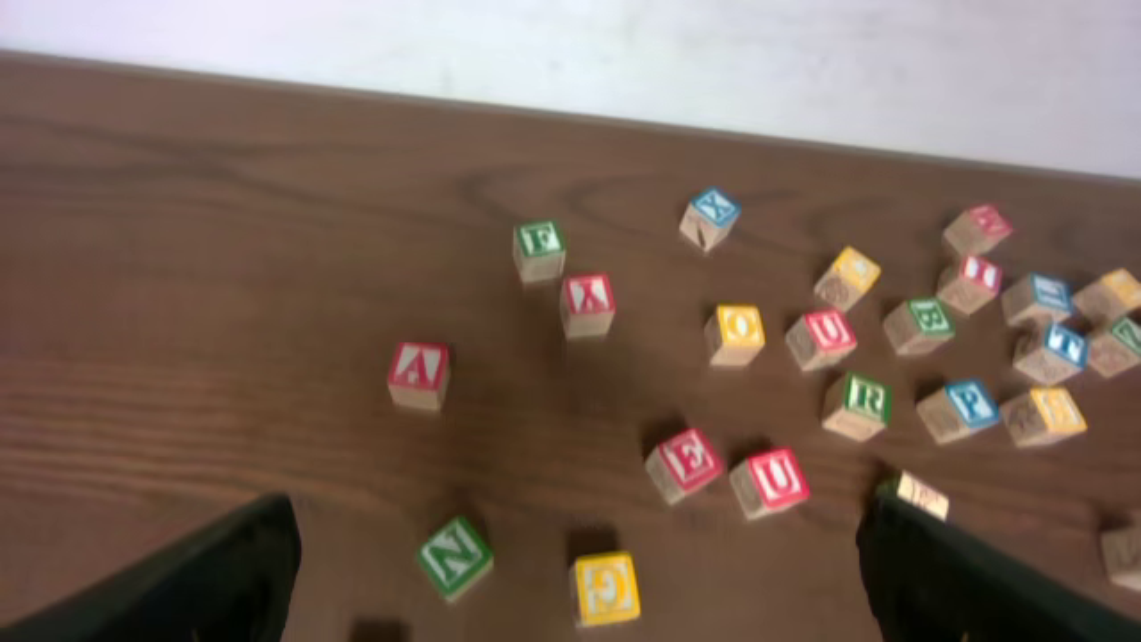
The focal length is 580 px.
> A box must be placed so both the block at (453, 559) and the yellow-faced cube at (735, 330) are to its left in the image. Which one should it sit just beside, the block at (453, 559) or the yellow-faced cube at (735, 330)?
The yellow-faced cube
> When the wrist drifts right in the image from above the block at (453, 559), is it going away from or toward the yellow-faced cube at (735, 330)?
Toward
